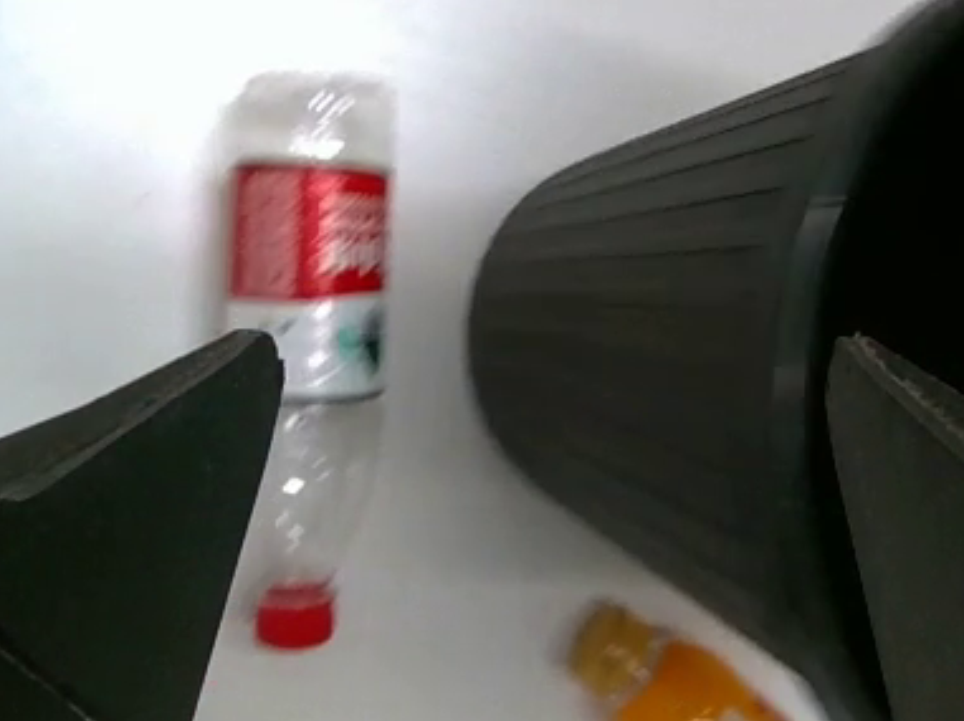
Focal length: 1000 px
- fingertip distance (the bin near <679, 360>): 0.116 m
